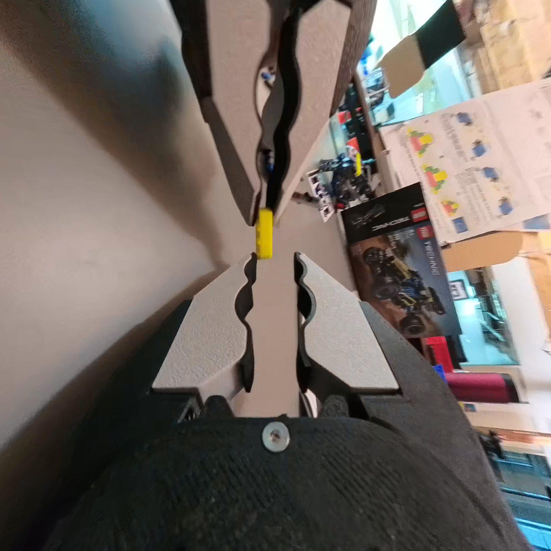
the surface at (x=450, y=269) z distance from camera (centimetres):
46.8
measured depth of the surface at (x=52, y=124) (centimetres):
9.0
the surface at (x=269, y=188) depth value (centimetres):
13.6
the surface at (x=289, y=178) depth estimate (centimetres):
12.7
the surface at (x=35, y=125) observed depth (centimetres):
8.5
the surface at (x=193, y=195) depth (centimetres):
14.4
